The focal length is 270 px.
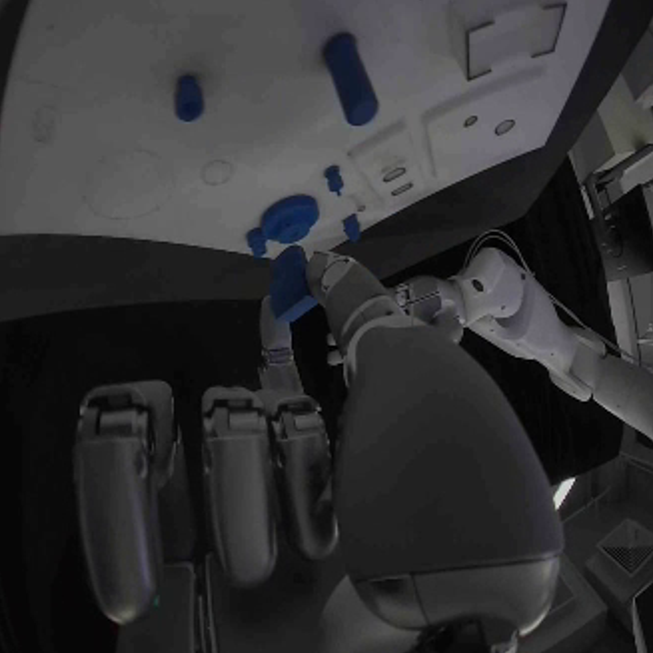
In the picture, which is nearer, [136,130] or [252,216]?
[136,130]

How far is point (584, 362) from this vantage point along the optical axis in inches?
13.86

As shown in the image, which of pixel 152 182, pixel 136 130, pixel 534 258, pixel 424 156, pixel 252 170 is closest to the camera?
pixel 136 130

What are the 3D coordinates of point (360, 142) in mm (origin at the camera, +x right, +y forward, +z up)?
(27, 208, 124)

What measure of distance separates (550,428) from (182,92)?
1.58m

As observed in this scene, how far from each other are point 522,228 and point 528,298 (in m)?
0.97

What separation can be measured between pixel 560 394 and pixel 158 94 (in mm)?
1570

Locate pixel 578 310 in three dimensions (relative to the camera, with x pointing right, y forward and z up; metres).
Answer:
(1.248, 0.982, 0.101)

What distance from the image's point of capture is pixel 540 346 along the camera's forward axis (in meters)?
0.36

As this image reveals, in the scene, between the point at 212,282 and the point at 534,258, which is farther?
the point at 534,258

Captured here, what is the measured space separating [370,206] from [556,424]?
1.39 meters

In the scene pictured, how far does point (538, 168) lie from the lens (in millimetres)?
324

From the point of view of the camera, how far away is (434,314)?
1.200 ft

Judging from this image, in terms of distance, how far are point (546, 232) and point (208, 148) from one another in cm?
153.6

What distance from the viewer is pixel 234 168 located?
0.605 feet

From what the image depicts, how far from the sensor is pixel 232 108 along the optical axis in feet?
0.43

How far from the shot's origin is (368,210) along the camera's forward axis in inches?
13.11

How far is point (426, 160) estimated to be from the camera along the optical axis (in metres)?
0.25

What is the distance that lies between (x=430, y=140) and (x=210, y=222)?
0.684 feet

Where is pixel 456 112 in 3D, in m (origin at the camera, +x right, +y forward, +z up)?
(0.103, 0.182, 0.144)

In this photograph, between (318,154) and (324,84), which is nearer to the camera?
(324,84)

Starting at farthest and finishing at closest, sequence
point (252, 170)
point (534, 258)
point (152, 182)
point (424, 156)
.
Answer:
point (534, 258), point (424, 156), point (252, 170), point (152, 182)

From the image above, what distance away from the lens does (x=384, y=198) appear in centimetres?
29.8
